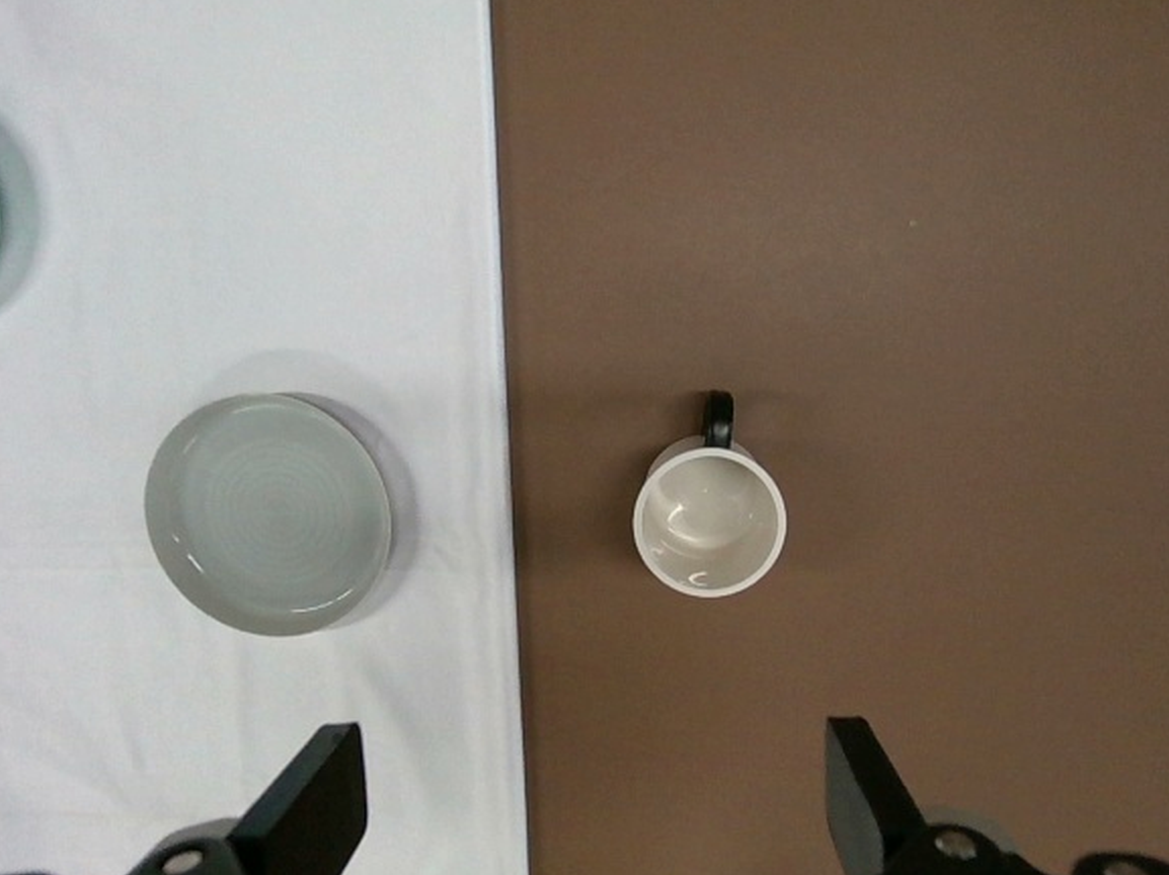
Q1. With an aperture of 0.1m, is the gripper too narrow for the plate at pixel x=266, y=495? (yes/no)
A1. Yes.

Q2. Pick the cup as your reference: is the white cloth at pixel x=258, y=140 to the left or to the right in the frame?
A2. Left.

Q3. left or right: which way does the plate at pixel x=266, y=495 go to reach the cup?
A3. Right.

Q4. Up or down in the image: which way must the white cloth at pixel x=258, y=140 move to reach the cup?
A4. Down.

Q5. Which vertical direction in the frame gets the plate at pixel x=266, y=495 over to the white cloth at pixel x=258, y=140?
A5. Up.

